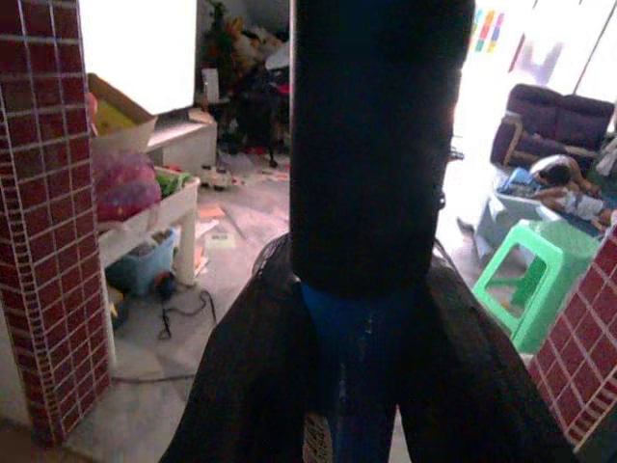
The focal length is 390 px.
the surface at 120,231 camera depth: 92.8 cm.
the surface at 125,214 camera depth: 95.7 cm.
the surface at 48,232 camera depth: 67.1 cm.
